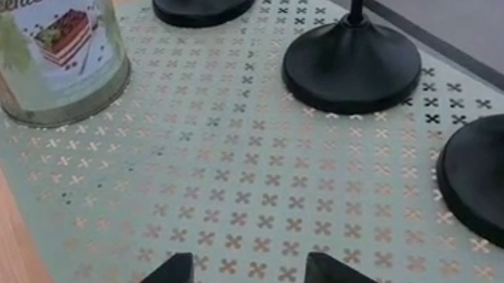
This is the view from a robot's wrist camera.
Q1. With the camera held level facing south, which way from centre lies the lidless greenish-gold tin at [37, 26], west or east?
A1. east

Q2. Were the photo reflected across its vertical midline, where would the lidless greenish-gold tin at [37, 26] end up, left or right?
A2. right

